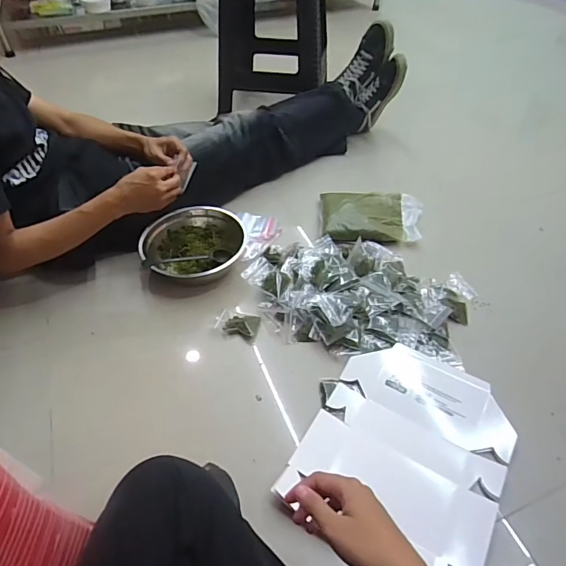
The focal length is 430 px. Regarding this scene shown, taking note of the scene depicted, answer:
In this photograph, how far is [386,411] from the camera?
2.406ft

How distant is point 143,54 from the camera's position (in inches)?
87.01

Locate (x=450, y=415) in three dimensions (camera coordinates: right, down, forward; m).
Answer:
(0.284, 0.225, 0.727)

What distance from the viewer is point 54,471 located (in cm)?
66.5

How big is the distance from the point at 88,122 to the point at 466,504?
3.510 ft

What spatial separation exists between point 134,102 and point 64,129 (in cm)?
97.6

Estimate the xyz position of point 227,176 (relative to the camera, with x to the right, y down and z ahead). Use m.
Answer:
(-0.146, -0.282, 1.135)

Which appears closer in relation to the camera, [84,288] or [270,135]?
[84,288]

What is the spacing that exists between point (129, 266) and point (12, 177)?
0.925 feet

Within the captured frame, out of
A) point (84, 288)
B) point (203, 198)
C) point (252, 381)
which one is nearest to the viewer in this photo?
point (252, 381)

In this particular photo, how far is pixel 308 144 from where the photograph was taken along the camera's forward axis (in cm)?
126.5

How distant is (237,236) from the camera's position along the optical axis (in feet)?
3.303

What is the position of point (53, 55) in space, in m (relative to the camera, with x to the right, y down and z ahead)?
(-1.138, -1.129, 2.132)

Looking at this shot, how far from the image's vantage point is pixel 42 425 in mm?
713

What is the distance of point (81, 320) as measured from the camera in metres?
0.902

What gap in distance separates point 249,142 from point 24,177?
526 millimetres

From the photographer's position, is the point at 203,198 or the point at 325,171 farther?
the point at 325,171

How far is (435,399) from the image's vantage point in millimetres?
748

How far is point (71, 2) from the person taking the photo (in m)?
2.012

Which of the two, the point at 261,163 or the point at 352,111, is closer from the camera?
the point at 261,163

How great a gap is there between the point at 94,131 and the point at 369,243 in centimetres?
68.3

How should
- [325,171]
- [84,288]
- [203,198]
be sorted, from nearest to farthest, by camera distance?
[84,288] < [203,198] < [325,171]

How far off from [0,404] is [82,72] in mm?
1826
